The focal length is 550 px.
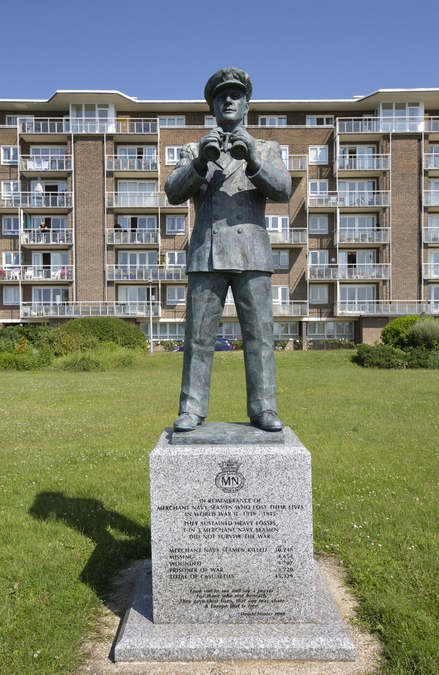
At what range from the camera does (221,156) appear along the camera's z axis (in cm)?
436

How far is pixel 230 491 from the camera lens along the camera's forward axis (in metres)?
3.84

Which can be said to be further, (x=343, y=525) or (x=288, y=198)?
(x=343, y=525)

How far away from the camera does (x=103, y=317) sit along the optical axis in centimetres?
3114

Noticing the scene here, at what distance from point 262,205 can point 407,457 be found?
546 cm

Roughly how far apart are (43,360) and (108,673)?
2266cm

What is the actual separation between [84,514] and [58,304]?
129 feet

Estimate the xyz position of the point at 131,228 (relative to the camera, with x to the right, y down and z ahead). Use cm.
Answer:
(-722, -895, 4494)

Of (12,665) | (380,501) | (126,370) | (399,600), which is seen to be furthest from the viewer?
(126,370)

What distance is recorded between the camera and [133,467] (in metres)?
7.84

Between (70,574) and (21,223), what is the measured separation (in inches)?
1693

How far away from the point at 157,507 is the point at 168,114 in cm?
4766

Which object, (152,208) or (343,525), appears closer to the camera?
(343,525)

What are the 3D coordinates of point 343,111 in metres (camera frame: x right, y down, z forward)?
(10.56, -19.32, 46.91)

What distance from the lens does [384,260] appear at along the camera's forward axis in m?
44.1

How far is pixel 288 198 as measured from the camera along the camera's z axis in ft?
14.6

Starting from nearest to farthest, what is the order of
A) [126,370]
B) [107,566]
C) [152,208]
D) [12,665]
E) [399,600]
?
[12,665]
[399,600]
[107,566]
[126,370]
[152,208]

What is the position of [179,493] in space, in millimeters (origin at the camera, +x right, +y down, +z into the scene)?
(-283, 1086, 3836)

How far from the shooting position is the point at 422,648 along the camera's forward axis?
352 centimetres

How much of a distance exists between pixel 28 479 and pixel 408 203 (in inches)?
1675

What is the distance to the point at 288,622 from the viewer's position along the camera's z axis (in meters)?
3.90

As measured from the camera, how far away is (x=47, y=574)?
461 centimetres

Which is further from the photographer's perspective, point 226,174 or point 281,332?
point 281,332
